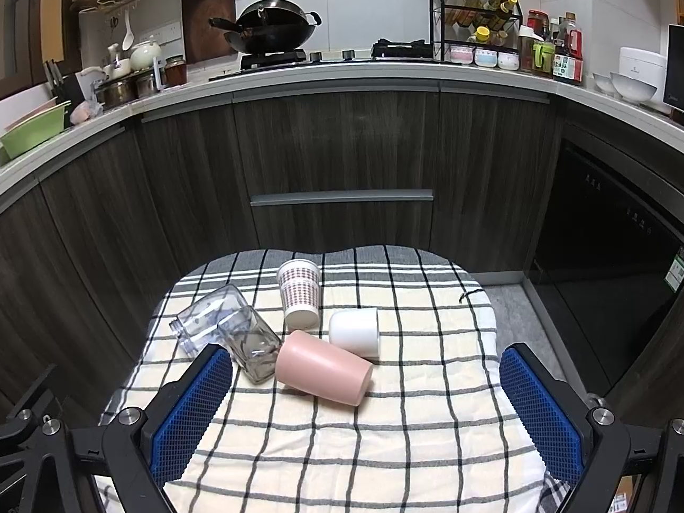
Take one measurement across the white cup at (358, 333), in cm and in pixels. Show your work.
Physical size: about 6.6 cm
Edge pixels: (329, 333), (379, 333)
Apparent size = 379 - 329 = 50 px
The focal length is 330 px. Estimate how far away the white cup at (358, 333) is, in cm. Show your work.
Depth = focal length * physical size / apparent size = 330 * 6.6 / 50 = 43.6 cm
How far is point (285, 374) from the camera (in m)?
0.370
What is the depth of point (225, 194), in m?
1.001
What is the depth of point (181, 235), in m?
1.089
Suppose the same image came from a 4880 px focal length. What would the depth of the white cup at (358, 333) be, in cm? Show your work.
Depth = focal length * physical size / apparent size = 4880 * 6.6 / 50 = 644.2 cm
